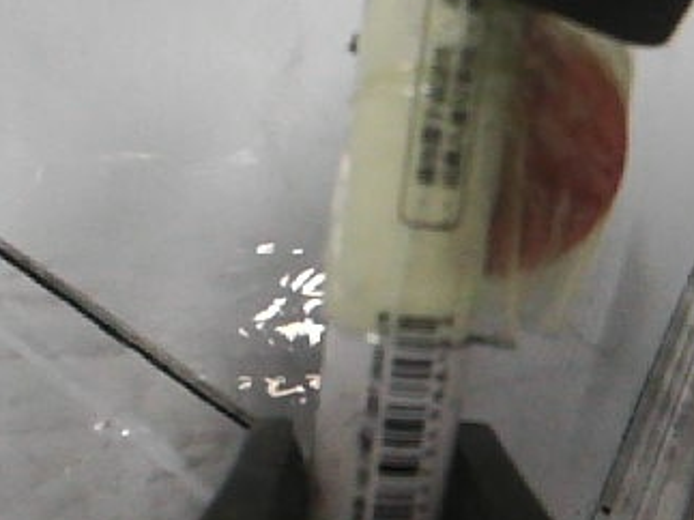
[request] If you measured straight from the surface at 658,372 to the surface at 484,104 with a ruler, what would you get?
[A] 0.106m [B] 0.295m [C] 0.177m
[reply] [C]
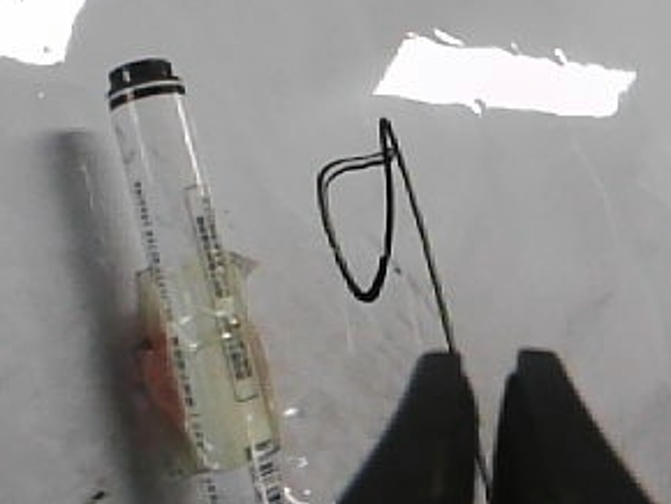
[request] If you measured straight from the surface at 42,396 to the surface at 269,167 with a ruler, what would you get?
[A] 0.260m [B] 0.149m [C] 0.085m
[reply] [C]
